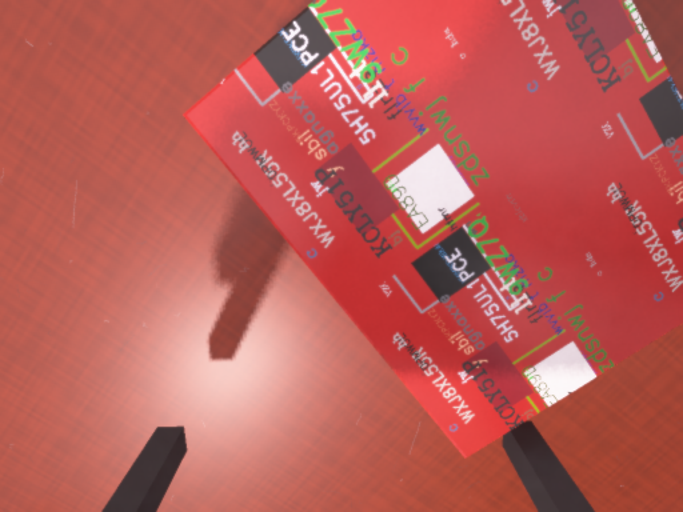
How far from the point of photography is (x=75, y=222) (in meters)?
0.142

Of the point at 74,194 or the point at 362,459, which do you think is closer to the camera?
the point at 74,194

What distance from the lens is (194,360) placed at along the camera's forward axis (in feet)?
0.512

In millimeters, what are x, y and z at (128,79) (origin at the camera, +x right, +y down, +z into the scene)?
(-69, -57, 131)

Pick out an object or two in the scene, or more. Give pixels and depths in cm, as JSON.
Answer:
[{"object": "box", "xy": [470, 188], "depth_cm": 9.1}]

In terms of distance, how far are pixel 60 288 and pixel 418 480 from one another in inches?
6.30

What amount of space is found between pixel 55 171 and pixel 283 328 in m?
0.095

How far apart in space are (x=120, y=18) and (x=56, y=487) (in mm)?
183

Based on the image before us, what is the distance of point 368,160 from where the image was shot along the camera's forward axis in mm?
89

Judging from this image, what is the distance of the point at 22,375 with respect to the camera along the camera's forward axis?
0.514 feet

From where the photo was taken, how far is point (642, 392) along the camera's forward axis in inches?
6.39

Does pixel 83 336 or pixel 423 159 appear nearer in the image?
pixel 423 159

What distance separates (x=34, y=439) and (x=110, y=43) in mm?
154

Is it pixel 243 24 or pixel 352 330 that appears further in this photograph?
pixel 352 330

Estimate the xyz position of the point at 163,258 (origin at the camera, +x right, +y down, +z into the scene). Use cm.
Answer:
(-6.4, 0.1, 14.6)

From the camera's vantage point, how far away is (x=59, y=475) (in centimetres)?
16.8

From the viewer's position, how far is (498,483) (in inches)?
6.79

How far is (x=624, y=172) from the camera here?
0.091 meters
